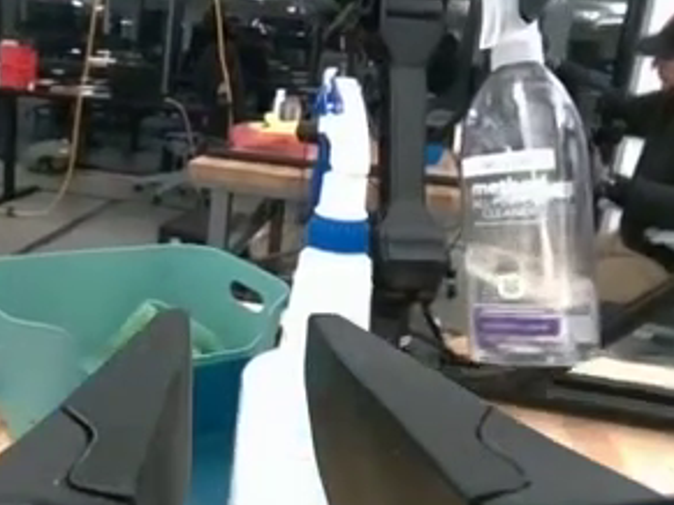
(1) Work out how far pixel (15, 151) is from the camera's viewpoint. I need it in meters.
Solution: Estimated at 4.952 meters.
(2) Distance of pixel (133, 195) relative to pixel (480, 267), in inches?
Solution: Just about 198.2 inches.
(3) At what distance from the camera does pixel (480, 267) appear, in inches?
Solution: It's about 20.0 inches away.
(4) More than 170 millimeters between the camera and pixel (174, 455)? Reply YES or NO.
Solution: NO.
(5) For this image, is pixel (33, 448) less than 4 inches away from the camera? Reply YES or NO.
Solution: YES.
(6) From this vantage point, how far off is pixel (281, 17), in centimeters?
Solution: 503.5 centimeters from the camera.
